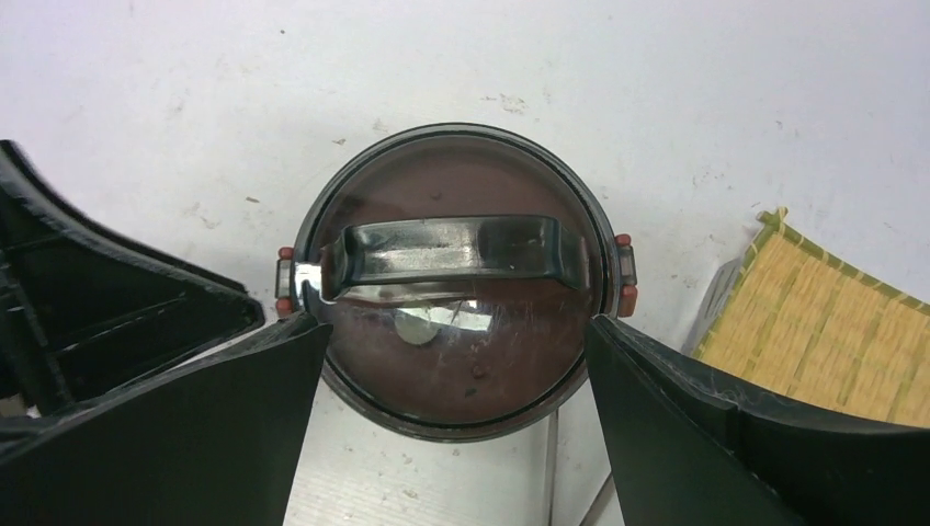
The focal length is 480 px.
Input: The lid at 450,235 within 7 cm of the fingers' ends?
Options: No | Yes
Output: Yes
